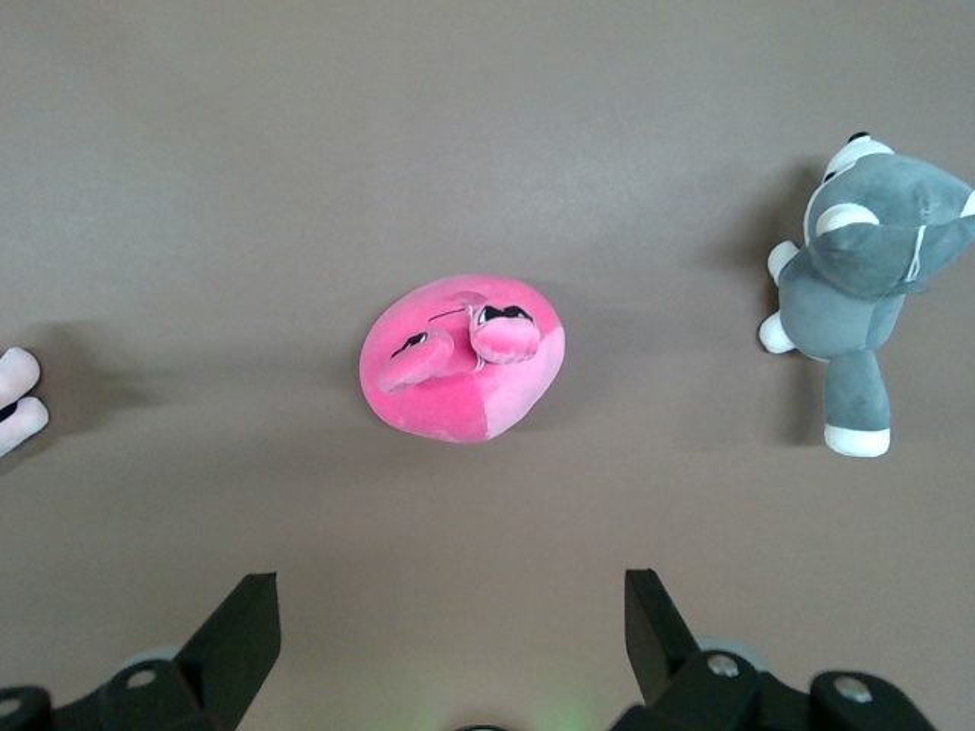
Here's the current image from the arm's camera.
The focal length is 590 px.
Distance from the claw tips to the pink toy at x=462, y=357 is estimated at 297 mm.
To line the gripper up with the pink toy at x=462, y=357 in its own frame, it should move 9 mm left and 34 mm up.
